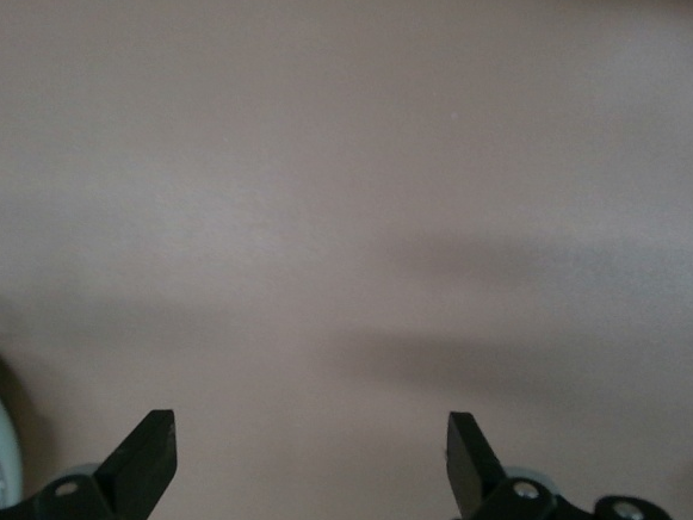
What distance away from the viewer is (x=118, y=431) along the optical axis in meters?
0.373

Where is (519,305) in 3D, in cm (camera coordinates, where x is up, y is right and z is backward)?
(-3.5, 13.3, -35.5)

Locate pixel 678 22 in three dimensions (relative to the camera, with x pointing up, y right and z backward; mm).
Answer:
(175, 244, -343)

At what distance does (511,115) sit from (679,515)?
33.3cm

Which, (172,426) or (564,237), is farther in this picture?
(564,237)

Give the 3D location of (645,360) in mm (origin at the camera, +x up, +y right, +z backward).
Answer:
(-77, 229, -353)

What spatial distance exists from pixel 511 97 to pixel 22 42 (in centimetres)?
38.9

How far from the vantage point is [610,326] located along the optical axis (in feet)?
1.158

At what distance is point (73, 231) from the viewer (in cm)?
36.9

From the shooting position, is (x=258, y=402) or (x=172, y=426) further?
(x=258, y=402)

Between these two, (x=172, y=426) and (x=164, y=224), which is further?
(x=164, y=224)

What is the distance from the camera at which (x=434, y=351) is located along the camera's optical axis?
14.15 inches

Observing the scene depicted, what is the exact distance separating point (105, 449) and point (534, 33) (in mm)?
472

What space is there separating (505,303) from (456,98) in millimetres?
161

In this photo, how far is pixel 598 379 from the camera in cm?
35.5

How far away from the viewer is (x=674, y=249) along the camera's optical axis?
13.74 inches

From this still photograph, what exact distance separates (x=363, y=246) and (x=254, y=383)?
13.9 cm

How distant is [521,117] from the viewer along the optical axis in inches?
13.79

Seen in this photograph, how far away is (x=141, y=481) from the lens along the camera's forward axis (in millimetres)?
124

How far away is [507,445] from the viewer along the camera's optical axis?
36.0cm

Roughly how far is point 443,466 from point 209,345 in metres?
0.208
